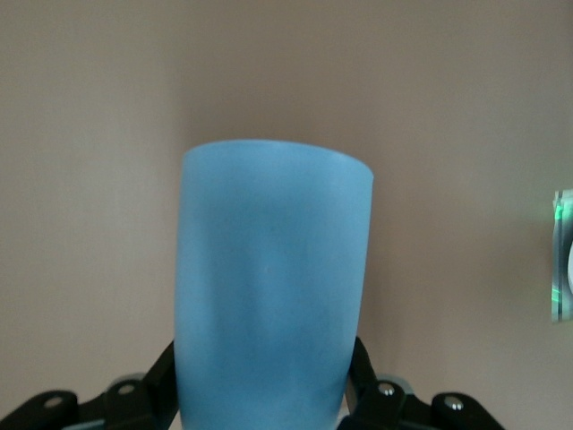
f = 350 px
How distant is point (183, 69) from point (290, 400) in centimeters? Just the number.
32.6
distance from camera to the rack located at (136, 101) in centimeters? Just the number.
Rack not visible.
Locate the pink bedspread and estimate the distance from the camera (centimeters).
No pink bedspread in view.
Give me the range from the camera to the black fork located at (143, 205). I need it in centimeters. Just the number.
Can't see any black fork.
